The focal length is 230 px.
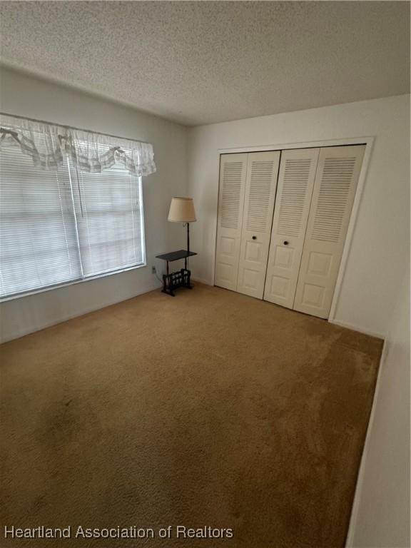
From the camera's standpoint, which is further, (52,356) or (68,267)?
(68,267)

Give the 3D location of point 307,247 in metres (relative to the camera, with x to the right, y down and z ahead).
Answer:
(1.26, -0.33, 2.87)

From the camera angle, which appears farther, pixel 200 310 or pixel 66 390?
pixel 200 310

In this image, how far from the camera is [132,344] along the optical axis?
236 centimetres

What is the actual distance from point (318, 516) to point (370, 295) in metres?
2.11

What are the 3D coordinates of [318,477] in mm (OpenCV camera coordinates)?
(632, 1135, 1302)

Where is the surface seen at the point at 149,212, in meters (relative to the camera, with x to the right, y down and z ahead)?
(-0.80, -0.88, 3.32)

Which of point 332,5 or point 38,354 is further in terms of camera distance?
point 38,354

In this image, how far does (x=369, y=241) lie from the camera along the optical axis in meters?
2.45

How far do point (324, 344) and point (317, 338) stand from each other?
115 millimetres

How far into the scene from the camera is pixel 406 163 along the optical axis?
84.7 inches

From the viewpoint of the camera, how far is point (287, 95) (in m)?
2.23

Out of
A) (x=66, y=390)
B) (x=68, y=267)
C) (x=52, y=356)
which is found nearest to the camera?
(x=66, y=390)

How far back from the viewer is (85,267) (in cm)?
282

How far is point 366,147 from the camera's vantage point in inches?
91.0

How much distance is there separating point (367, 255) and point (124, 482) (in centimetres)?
282

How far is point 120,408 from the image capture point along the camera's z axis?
5.49ft

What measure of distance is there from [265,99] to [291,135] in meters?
0.56

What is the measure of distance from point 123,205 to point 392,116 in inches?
117

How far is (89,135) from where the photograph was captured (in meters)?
2.46

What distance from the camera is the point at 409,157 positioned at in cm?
213

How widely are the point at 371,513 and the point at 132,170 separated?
3.32 m

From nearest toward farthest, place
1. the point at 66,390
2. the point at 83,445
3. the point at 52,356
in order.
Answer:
1. the point at 83,445
2. the point at 66,390
3. the point at 52,356
